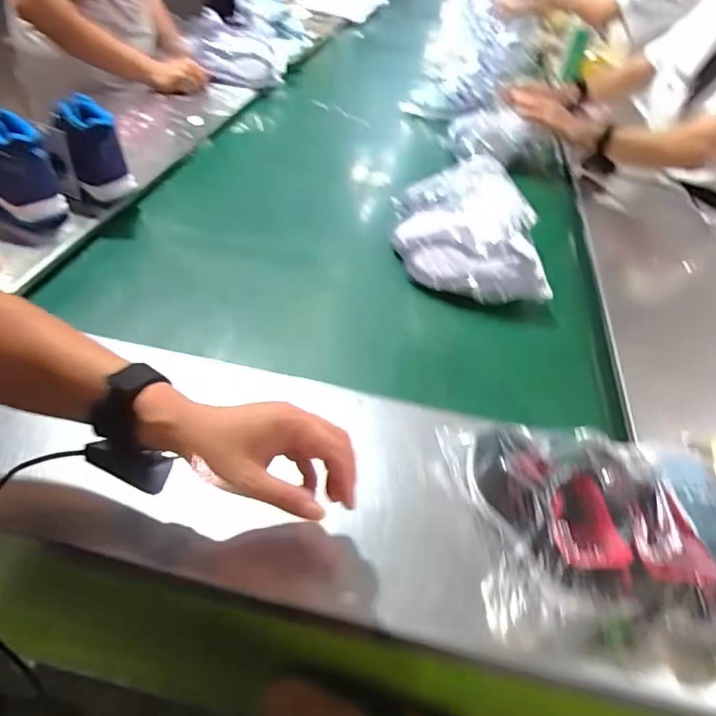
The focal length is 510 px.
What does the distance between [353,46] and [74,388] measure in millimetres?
2020

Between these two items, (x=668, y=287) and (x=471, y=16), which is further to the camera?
(x=471, y=16)

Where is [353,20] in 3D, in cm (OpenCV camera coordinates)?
(-1.8, -139.8, 209.2)

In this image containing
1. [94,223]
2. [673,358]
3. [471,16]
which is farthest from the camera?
[471,16]

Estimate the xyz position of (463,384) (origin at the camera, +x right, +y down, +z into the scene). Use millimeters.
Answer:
(144, 36, 690)

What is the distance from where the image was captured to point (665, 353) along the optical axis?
1.062 meters

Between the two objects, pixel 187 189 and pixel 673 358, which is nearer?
pixel 187 189

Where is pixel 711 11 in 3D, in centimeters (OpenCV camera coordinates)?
(79.3, -77.8, 113.4)

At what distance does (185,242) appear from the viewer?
0.819 metres

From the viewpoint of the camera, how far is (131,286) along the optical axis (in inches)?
28.98

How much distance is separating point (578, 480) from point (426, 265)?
1.446 ft

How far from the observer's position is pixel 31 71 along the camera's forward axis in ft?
4.072

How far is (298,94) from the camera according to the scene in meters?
1.372

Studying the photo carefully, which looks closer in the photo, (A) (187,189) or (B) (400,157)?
(A) (187,189)

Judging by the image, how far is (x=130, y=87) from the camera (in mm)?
1229

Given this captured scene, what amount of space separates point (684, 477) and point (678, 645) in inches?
6.14

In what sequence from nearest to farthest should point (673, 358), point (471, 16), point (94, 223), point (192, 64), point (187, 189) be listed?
point (94, 223), point (187, 189), point (673, 358), point (192, 64), point (471, 16)

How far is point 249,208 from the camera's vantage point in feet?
3.001

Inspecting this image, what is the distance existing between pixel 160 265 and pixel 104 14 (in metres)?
0.790

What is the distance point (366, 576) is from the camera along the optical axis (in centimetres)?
43.2

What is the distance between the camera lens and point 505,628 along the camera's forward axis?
16.62 inches

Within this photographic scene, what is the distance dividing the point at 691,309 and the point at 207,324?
95.5cm

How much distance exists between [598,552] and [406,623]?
159mm
